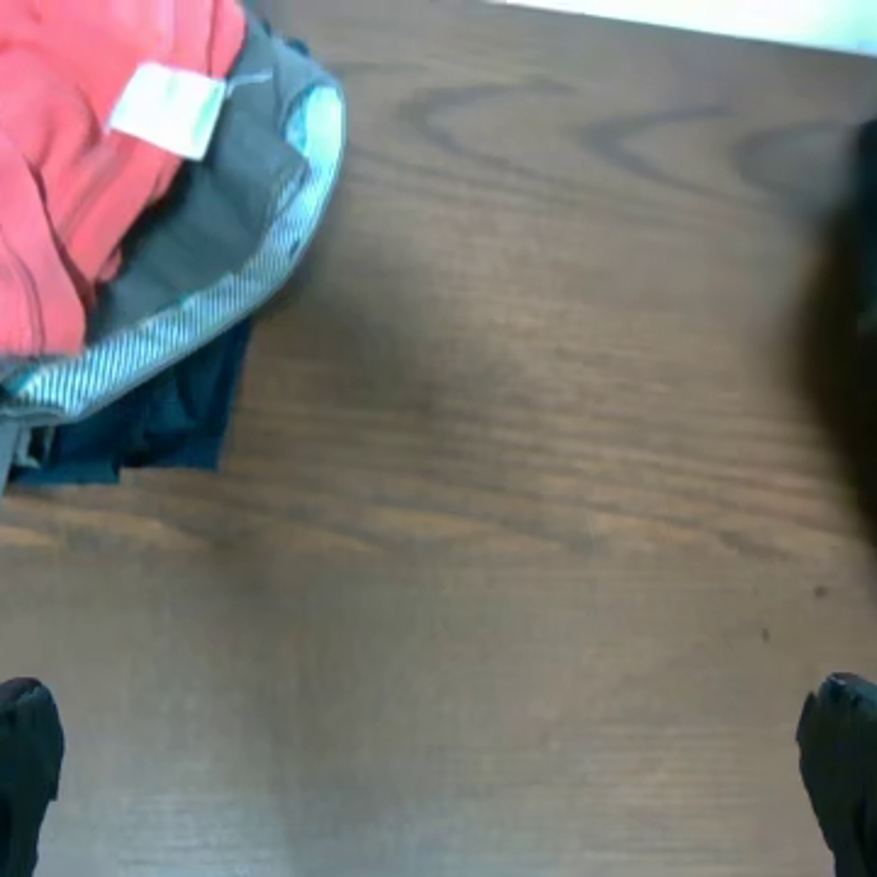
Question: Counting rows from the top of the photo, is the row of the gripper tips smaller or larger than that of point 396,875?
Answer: smaller

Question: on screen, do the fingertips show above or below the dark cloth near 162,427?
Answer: below

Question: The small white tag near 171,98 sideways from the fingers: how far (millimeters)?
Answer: left: 95 mm

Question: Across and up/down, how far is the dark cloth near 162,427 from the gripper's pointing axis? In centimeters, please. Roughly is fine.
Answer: left: 11 cm, down: 6 cm

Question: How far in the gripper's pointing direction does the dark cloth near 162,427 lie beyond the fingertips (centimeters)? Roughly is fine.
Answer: 21 cm

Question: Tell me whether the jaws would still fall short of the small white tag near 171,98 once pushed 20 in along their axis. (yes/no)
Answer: no

